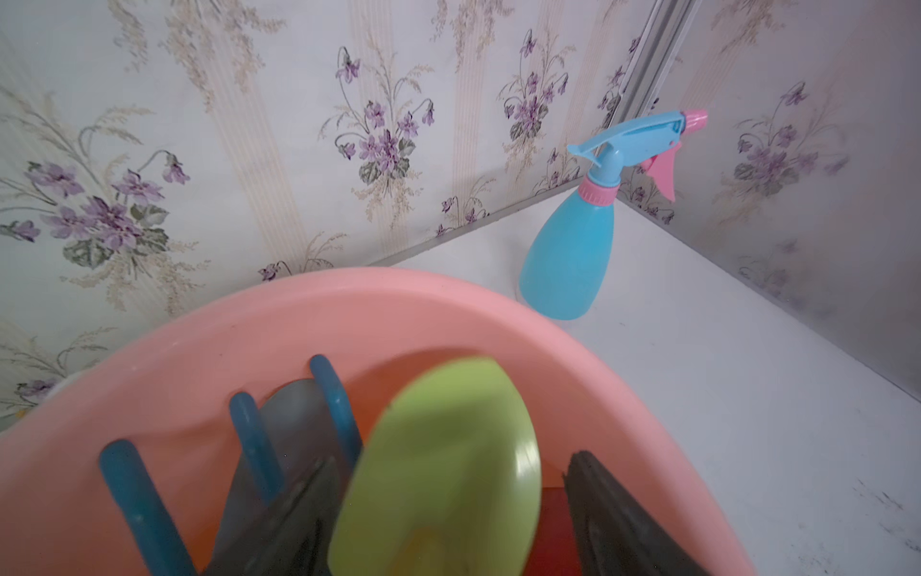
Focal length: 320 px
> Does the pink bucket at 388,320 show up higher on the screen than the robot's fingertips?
Yes.
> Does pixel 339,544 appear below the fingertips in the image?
Yes.
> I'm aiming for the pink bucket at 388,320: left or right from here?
Left.
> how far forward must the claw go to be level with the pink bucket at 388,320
5.7 centimetres.
